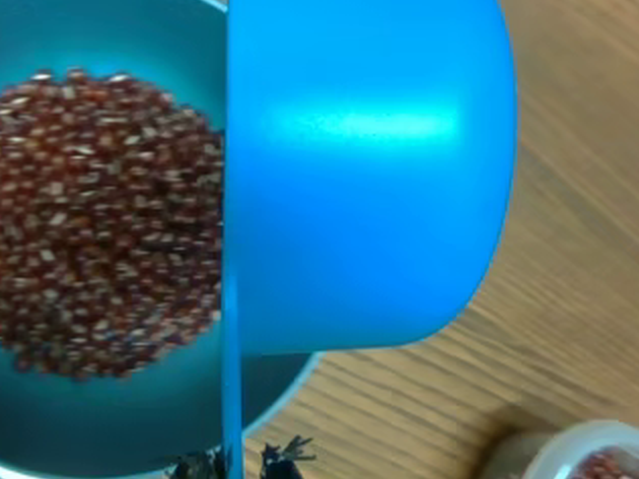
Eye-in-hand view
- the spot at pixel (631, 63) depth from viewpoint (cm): 42
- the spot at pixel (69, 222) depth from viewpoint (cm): 25
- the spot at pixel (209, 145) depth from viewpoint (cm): 27
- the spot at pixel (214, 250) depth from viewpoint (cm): 27
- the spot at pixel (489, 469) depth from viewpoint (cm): 35
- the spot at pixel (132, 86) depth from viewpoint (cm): 26
